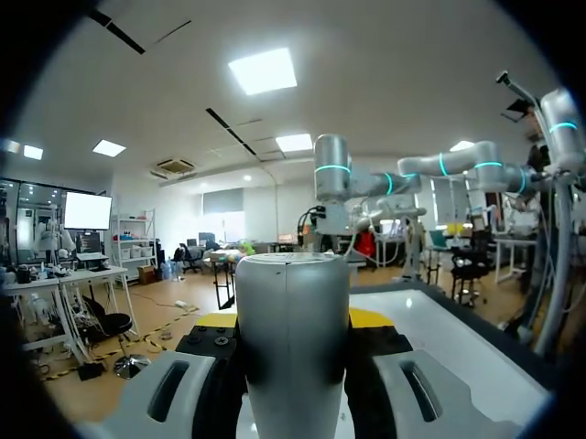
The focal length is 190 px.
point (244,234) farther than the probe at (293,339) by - 4.95 m.
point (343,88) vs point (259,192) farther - Point (259,192).
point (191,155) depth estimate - 3.23 m.
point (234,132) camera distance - 2.67 m.
